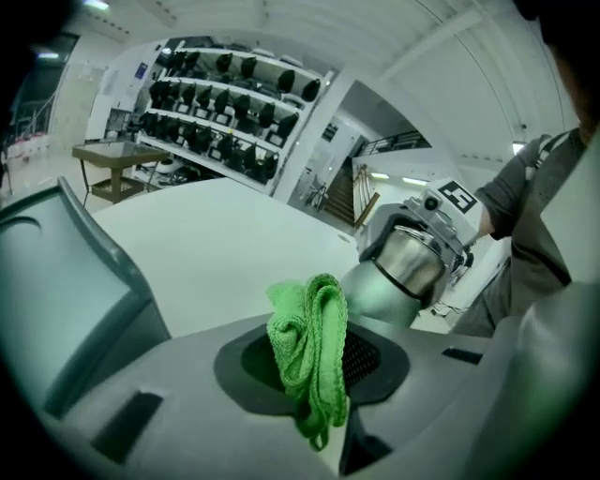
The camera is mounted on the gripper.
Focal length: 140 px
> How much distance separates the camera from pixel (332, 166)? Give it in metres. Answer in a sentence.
The range from the camera to pixel (332, 166) is 3.673 metres.
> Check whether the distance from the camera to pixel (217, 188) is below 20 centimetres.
no
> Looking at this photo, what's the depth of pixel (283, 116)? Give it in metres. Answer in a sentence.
Pixel (283, 116) lies at roughly 1.180 metres from the camera.
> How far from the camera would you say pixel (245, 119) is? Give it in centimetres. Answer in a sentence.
Pixel (245, 119) is at a depth of 115.7 centimetres.
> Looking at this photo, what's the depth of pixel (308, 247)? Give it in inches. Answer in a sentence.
Looking through the camera, pixel (308, 247) is about 13.3 inches away.
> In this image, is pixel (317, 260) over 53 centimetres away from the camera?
no
